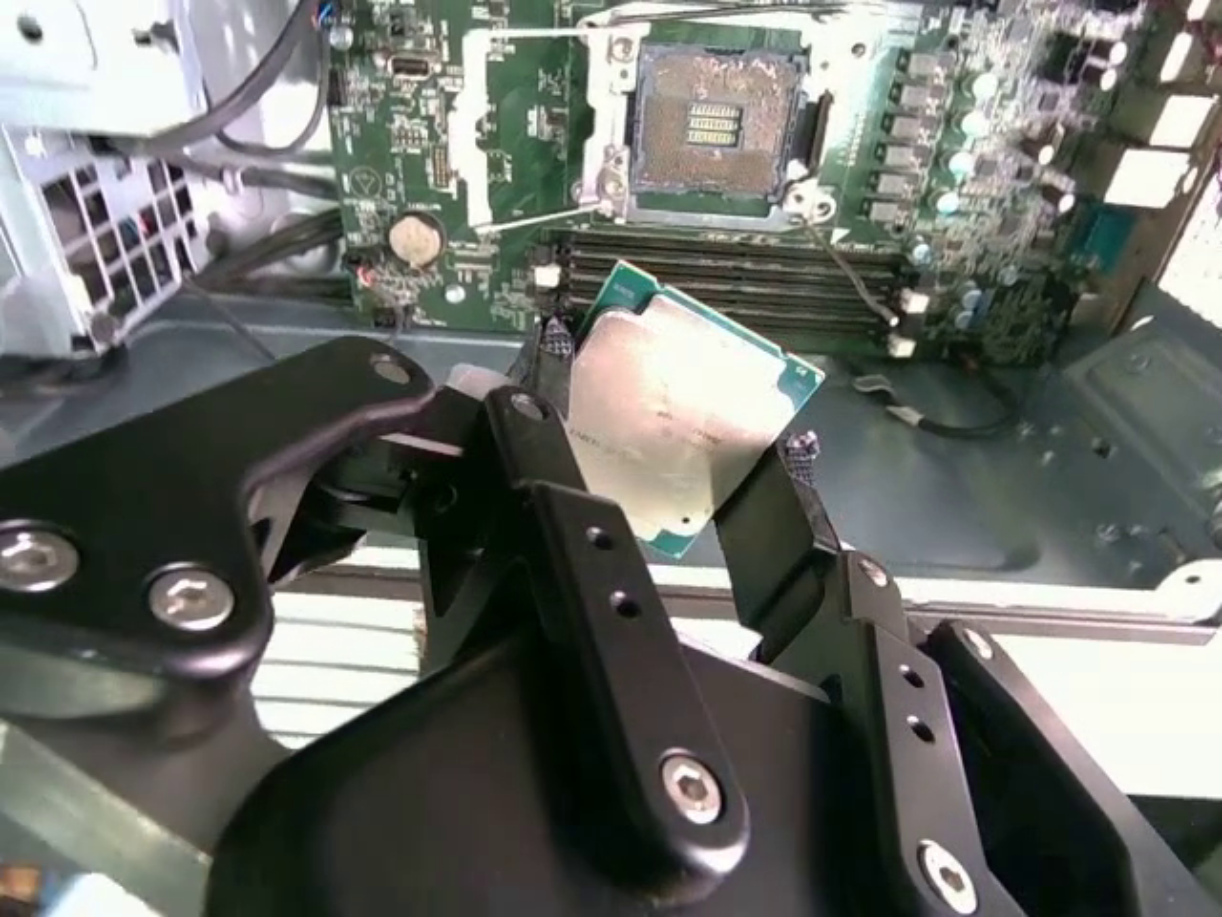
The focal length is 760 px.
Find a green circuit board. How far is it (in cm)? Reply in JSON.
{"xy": [923, 100], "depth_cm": 26.6}
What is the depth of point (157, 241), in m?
0.283
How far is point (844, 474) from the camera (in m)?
0.270
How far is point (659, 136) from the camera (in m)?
0.277
